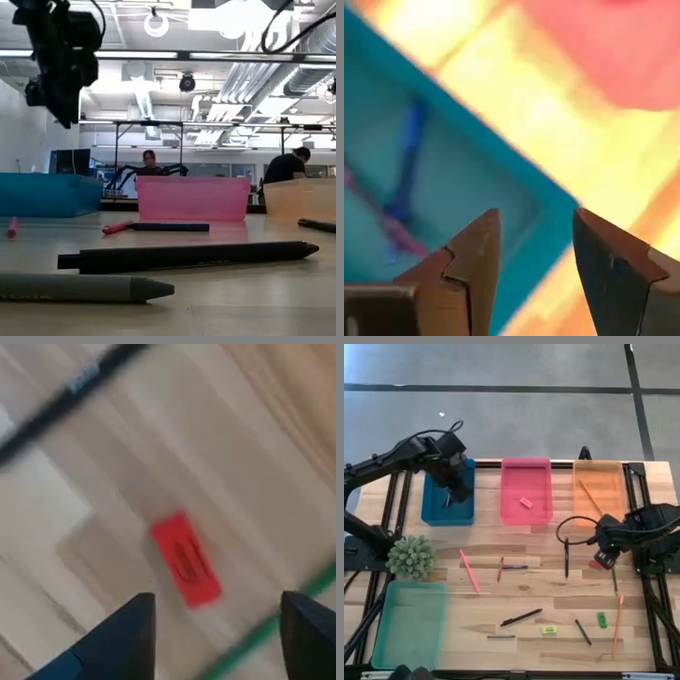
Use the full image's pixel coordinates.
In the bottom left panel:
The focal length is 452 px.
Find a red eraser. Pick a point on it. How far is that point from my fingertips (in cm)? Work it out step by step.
Where the fingertips would meet: at (224, 610), depth ≈ 10.9 cm
Red eraser: at (186, 558), depth ≈ 23.9 cm
Ahead = object depth - fingertip depth = 23.9 - 10.9 = 13.0 cm
Right of the fingertips ≈ -0.7 cm
Down from the fingertips ≈ -0.6 cm
Total distance = √(ahead² + right² + down²) = √(13.0² + (-0.7)² + (-0.6)²) = 13.0 cm
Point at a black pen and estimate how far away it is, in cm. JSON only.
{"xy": [92, 377], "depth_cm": 22.9}
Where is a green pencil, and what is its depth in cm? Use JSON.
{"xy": [249, 647], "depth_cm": 24.7}
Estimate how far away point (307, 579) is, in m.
0.240
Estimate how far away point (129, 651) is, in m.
0.074
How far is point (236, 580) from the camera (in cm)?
24.2
